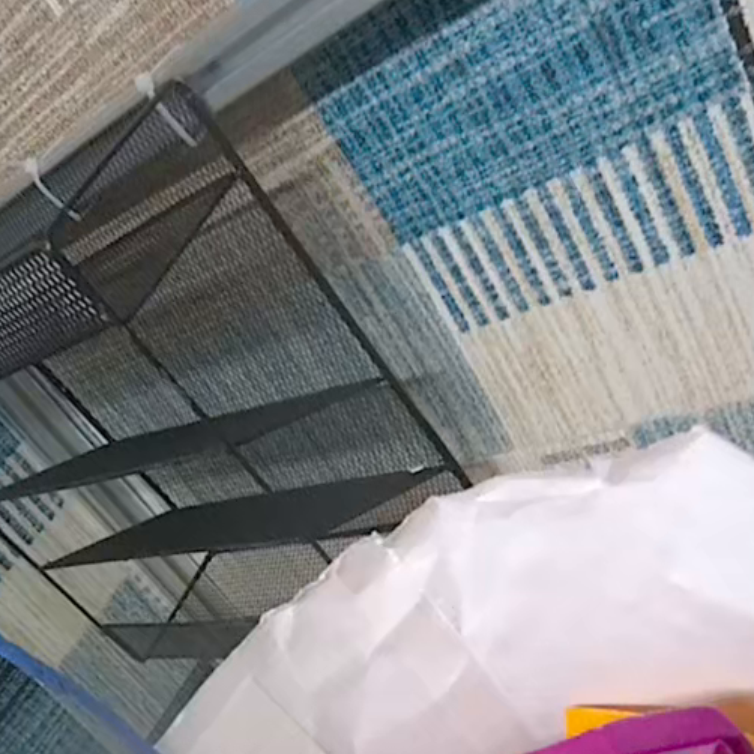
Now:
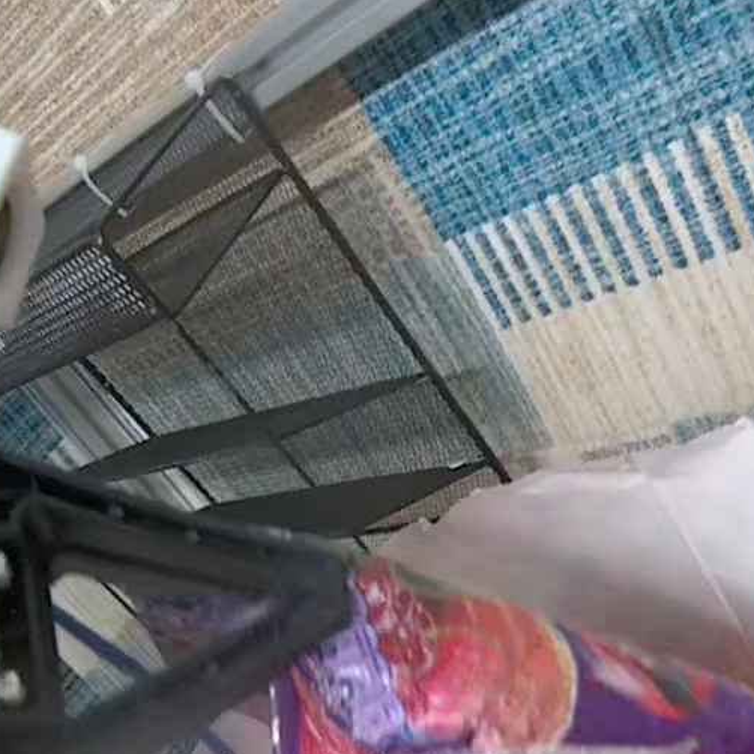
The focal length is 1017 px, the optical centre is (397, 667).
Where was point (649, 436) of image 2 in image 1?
[608, 439]
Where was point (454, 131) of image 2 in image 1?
[409, 134]
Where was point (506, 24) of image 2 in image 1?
[459, 28]
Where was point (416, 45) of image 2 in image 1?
[368, 48]
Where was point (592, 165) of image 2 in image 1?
[547, 170]
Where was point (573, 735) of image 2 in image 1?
moved
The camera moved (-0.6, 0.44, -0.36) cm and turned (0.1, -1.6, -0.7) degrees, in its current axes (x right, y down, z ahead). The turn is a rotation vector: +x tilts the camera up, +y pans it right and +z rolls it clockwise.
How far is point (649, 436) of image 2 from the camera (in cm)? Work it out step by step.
In image 1: (608, 439)
Lens distortion: small, but non-square pixels can throw off triangulation
Depth ~ 62.2 cm
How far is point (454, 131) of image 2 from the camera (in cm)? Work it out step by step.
In image 1: (409, 134)
Lens distortion: small, but non-square pixels can throw off triangulation
Depth ~ 53.9 cm
